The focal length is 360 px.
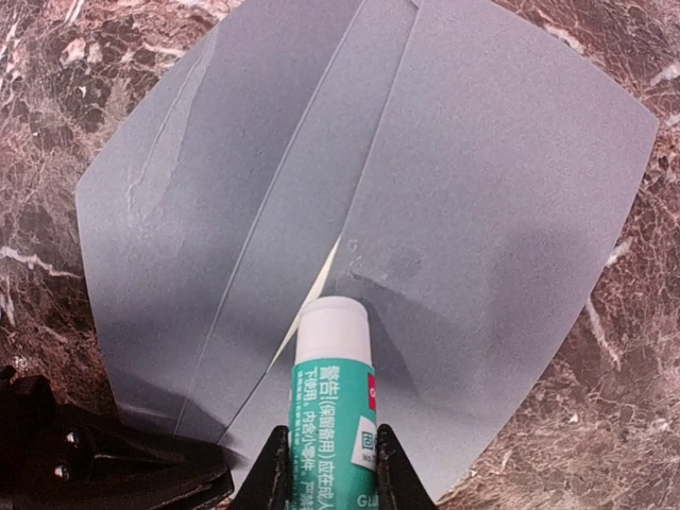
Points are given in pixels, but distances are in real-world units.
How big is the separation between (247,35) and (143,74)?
42 mm

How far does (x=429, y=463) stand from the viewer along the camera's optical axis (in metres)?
0.119

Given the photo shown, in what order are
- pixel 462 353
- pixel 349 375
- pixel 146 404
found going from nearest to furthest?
pixel 349 375 → pixel 462 353 → pixel 146 404

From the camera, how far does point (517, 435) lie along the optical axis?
0.114m

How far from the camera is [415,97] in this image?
3.97 inches

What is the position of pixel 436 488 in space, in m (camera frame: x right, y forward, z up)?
(0.042, 0.121, -0.093)

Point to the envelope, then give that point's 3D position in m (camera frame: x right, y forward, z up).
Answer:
(489, 203), at (0.048, 0.102, 0.016)

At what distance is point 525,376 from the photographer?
0.109 metres

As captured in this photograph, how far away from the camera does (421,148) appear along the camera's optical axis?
0.103 m

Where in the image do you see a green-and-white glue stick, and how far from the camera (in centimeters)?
[335, 394], 8.4 centimeters

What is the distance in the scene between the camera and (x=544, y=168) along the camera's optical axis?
0.098 meters

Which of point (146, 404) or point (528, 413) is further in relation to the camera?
point (146, 404)

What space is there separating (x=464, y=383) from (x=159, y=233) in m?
0.118

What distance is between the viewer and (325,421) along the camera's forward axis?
80 mm

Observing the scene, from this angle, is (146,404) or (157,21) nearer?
(157,21)

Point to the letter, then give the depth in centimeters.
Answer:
[319,289], 11.4 centimeters

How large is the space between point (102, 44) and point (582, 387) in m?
0.232

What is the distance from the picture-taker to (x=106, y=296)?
12.8 centimetres

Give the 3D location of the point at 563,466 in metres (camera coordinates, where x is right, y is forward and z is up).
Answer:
(0.099, 0.114, -0.089)

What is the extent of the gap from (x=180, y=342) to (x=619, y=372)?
0.557ft
